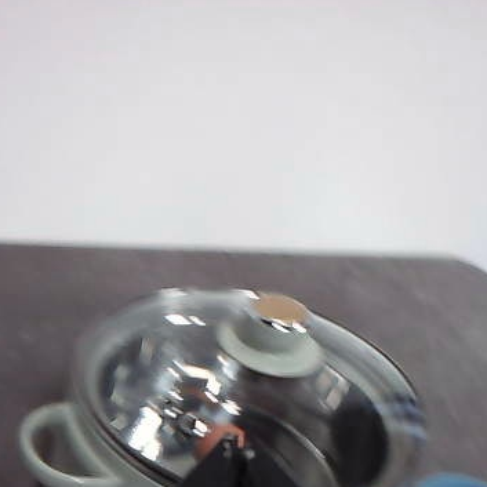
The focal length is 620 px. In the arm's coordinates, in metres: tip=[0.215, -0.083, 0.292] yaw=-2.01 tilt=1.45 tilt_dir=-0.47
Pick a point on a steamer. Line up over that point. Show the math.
Steamer: pixel (97, 472)
Spot straight below the gripper: below the picture
Gap right in the picture ≈ -0.041 m
Gap up in the picture ≈ 0.167 m
Picture right, in the arm's axes = (cos(yaw), sin(yaw)) = (cos(-2.01), sin(-2.01)) = (-0.425, -0.905)
Picture up, in the arm's axes = (-sin(yaw), cos(yaw)) = (0.905, -0.425)
Move = gap right × picture right + gap up × picture up = -0.041 × (-0.425, -0.905) + 0.167 × (0.905, -0.425) = (0.169, -0.034) m
Goal = tip + move = (0.215, -0.083) + (0.169, -0.034) = (0.384, -0.117) m
Distance to move = √(0.169² + (-0.034)²) = 0.172 m
Lined up already (within 0.02 m)? 0.172 ≥ 0.02, so no
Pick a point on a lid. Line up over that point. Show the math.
Lid: pixel (249, 375)
Spot straight below the gripper: below the picture
Gap right in the picture ≈ 0.036 m
Gap up in the picture ≈ 0.231 m
Picture right, in the arm's axes = (cos(yaw), sin(yaw)) = (cos(-2.01), sin(-2.01)) = (-0.425, -0.905)
Picture up, in the arm's axes = (-sin(yaw), cos(yaw)) = (0.905, -0.425)
Move = gap right × picture right + gap up × picture up = 0.036 × (-0.425, -0.905) + 0.231 × (0.905, -0.425) = (0.194, -0.131) m
Goal = tip + move = (0.215, -0.083) + (0.194, -0.131) = (0.409, -0.214) m
Distance to move = √(0.194² + (-0.131)²) = 0.234 m
Lined up already (within 0.02 m)? 0.234 ≥ 0.02, so no
